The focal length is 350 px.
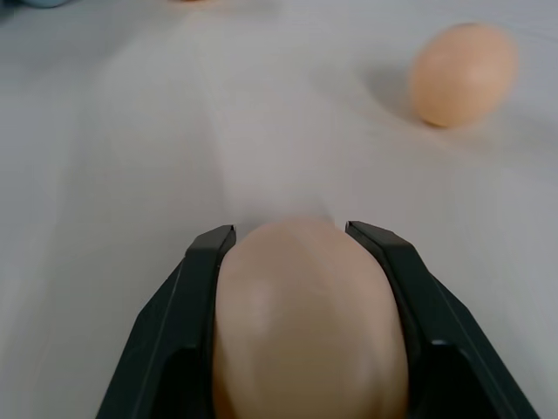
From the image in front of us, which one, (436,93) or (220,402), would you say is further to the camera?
(436,93)

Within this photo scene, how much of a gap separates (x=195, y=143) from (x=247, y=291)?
10.4 centimetres

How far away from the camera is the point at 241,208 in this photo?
13.1 centimetres

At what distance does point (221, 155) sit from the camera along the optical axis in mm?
148

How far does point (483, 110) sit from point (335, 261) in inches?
4.46

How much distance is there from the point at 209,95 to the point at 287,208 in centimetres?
8.1

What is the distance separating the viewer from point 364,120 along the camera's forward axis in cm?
16.2

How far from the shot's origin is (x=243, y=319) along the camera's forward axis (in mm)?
61

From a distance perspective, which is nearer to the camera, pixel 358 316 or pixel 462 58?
pixel 358 316

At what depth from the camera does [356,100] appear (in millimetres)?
170

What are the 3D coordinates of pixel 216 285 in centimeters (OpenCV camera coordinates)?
(-1.2, 1.5, 6.8)

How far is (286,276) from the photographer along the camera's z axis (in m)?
0.064

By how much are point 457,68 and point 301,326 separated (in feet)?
0.396

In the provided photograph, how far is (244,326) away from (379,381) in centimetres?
2.5

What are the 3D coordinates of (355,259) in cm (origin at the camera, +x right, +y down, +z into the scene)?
(1.6, 1.0, 6.9)

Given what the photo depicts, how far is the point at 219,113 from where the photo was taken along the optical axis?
0.165 metres

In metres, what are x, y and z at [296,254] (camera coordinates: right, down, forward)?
(0.004, 0.009, 0.068)

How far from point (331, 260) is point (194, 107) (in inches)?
4.99

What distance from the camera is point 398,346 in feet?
0.198

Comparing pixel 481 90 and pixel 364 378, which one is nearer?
pixel 364 378

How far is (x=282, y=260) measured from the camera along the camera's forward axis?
0.067 meters
